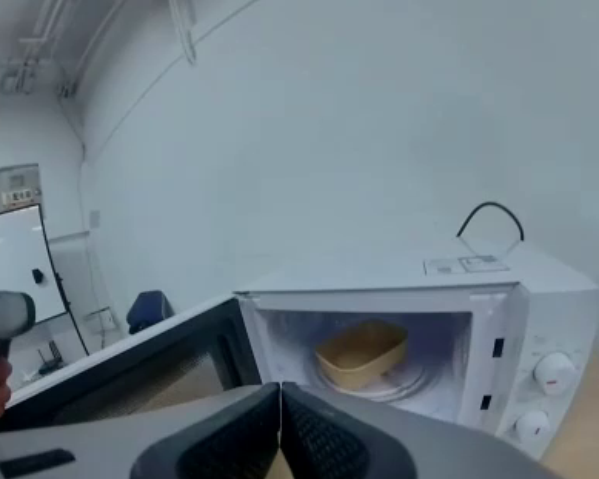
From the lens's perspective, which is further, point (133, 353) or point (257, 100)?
point (257, 100)

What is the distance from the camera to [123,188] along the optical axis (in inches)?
54.01

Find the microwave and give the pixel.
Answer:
(533, 319)

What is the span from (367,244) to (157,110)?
1.30m

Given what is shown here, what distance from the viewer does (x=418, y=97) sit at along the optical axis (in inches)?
24.35

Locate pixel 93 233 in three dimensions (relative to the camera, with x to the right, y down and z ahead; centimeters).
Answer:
(-194.4, -10.9, 174.3)

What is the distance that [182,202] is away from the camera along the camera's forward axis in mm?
1118

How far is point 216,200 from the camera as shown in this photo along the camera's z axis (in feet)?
3.34

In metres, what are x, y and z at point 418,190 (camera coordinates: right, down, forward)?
(0.361, -0.155, 0.672)

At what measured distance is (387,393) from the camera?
0.31m

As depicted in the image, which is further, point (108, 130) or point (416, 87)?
point (108, 130)

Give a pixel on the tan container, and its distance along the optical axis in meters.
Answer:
(358,351), 0.424 meters

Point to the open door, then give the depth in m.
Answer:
(139, 371), 0.196 m

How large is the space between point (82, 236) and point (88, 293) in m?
0.55

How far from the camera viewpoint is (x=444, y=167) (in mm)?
626

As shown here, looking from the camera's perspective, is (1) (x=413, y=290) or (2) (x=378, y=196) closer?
(1) (x=413, y=290)

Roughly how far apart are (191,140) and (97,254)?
1.71 metres

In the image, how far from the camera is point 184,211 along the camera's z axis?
1127 millimetres

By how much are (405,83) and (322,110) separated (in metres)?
0.28

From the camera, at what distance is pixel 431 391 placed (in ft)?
0.94
